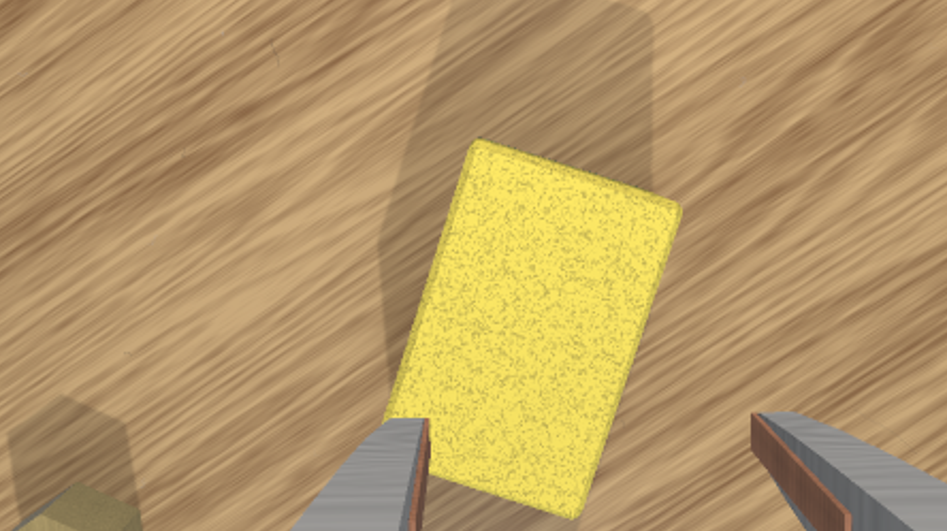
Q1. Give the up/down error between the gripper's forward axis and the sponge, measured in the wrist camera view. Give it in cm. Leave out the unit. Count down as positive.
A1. -0.8

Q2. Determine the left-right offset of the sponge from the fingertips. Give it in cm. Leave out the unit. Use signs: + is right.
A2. -0.8

